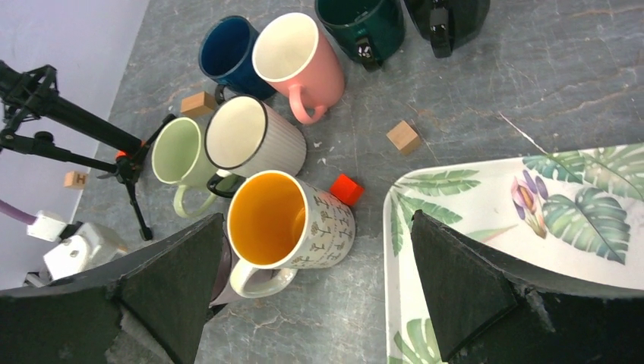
Question: What sign is the tray @ <550, 206>'s horizontal offset from centre if leftward counts as positive, negative or positive?
Answer: negative

Question: If the tray @ <550, 206> were nudged toward the picture's centre line, which way would it travel, left or right?
Answer: left

